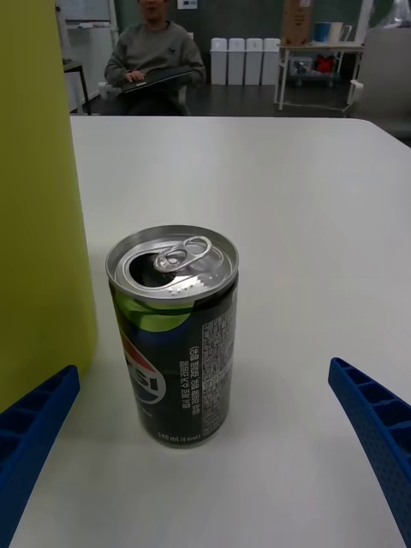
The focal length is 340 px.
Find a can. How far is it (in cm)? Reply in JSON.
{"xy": [175, 306], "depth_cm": 11.7}
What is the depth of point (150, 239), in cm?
14.8
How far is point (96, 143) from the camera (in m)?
0.601
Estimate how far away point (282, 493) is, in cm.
15.5
